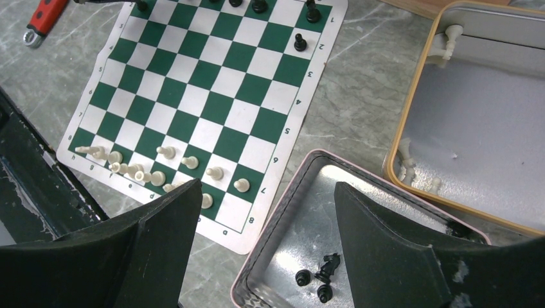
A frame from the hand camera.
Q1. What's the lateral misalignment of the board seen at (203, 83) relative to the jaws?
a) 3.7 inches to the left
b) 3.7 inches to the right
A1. a)

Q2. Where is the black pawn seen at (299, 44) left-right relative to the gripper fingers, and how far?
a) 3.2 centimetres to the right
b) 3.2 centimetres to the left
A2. a)

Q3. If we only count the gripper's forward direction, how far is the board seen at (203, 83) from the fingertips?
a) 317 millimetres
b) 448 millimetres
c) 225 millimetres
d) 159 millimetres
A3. c)

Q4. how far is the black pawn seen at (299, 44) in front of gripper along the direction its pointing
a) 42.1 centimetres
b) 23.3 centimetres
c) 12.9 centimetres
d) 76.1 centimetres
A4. b)

